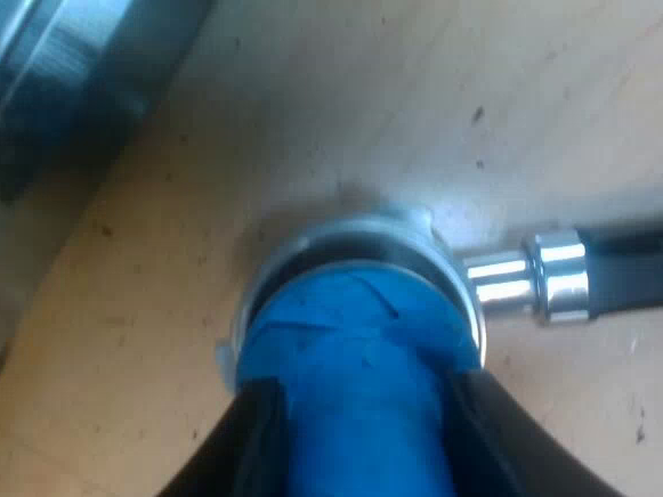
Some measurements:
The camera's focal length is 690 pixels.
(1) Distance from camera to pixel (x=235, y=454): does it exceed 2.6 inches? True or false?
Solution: True.
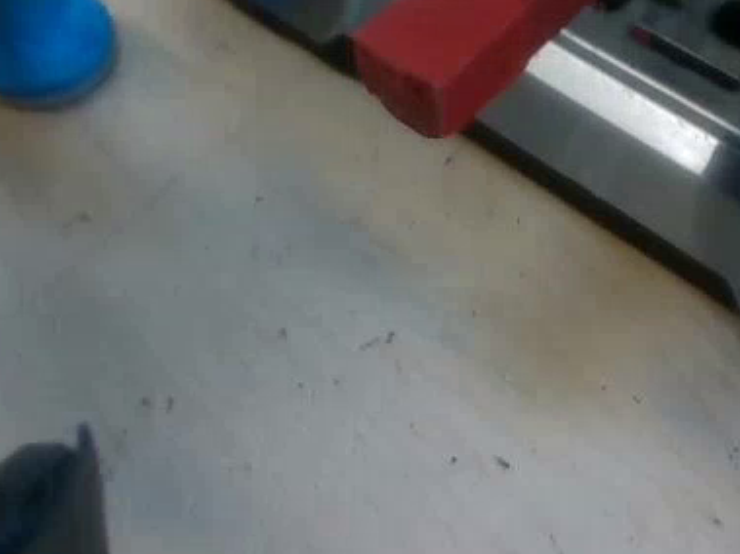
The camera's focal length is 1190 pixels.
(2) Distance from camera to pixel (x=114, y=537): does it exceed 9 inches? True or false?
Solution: True.
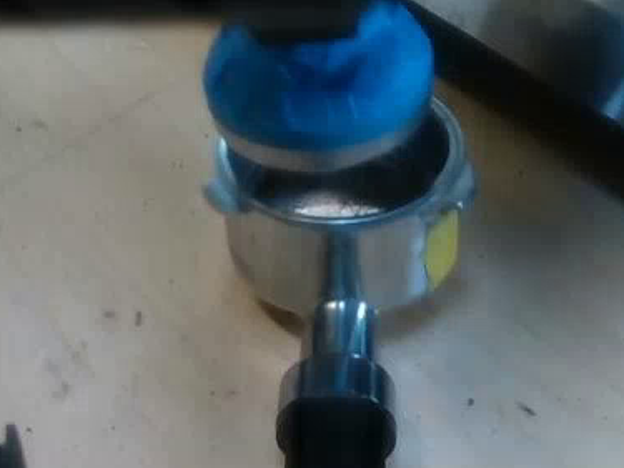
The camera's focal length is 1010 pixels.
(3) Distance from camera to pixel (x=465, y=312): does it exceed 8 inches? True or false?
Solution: True.
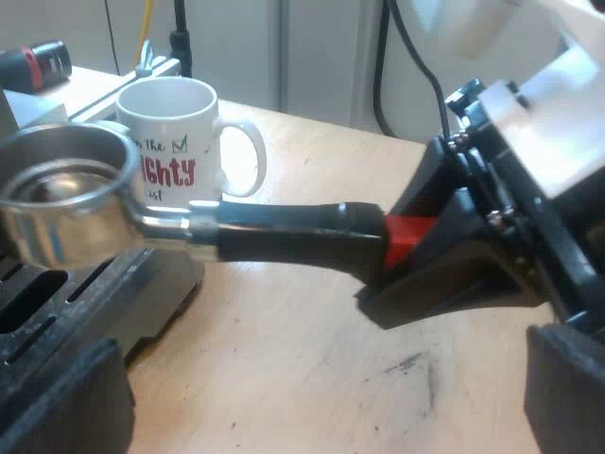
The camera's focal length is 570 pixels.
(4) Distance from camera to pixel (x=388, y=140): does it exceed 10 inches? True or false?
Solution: True.
